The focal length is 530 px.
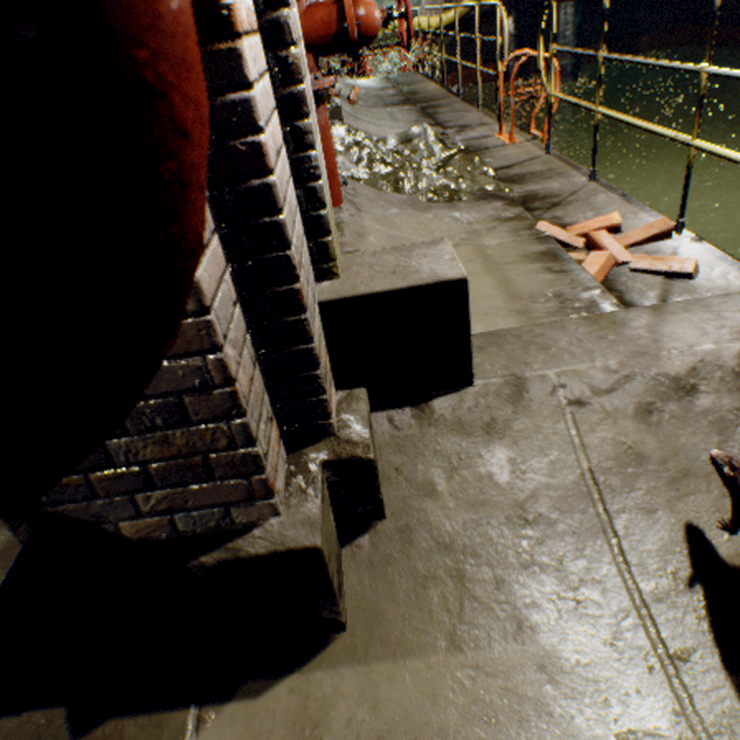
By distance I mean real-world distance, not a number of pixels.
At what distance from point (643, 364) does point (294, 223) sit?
1.32m

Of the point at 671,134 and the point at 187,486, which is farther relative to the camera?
the point at 671,134

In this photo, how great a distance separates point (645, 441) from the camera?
1785 millimetres

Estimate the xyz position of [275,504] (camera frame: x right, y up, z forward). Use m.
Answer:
(-0.25, -0.35, 1.42)

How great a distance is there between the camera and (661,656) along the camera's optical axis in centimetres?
144

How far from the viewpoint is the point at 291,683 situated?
150 centimetres

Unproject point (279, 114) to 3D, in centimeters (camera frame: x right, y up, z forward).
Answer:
(-26, 75, 150)

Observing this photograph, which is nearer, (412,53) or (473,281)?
(473,281)

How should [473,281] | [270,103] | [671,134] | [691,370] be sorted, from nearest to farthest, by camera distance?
[270,103] → [691,370] → [473,281] → [671,134]

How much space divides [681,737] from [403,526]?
83 centimetres

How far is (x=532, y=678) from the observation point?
144cm

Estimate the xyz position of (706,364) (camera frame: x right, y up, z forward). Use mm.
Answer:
(1165, 26, 1871)

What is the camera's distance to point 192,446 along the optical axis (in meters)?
1.29

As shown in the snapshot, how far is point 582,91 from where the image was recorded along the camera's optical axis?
57.7 ft

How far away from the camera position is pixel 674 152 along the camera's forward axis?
18554 mm

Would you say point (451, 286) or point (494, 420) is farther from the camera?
point (494, 420)

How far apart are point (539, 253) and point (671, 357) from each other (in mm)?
1361

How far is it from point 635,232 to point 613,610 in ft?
8.16

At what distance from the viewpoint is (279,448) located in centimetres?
156

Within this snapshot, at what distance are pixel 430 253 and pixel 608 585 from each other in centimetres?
118

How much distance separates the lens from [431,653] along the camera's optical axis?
1.51 m

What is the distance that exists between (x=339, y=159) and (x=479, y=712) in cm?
401

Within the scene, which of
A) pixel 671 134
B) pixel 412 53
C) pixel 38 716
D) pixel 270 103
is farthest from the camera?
pixel 412 53
